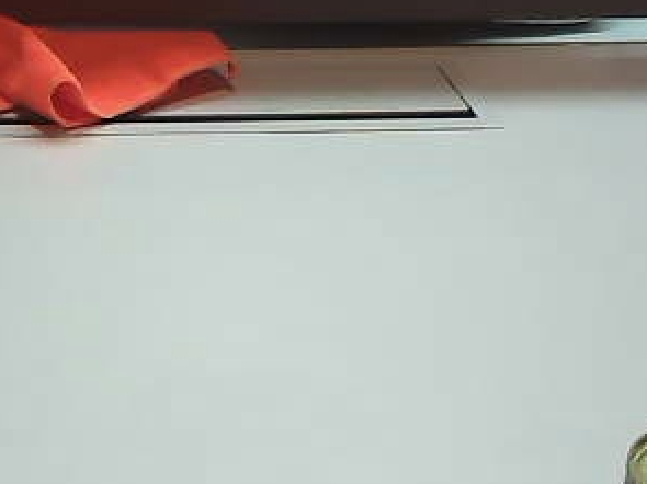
How far from pixel column 602, row 441 is pixel column 452, row 272? Answer in cm. Leave out the unit.

12.1

As seen in the photo, which lies farther from the camera: pixel column 237, row 27 or pixel column 58, row 250?

pixel column 237, row 27

From the camera's point of view, is pixel column 452, row 272 or pixel column 27, row 417 farther away?

pixel column 452, row 272

Need the closer of pixel column 479, row 307 and pixel column 577, row 132 to the camera.

pixel column 479, row 307

Find the depth of pixel column 602, row 441. Answer in cm. Leave out the unit.

35.9

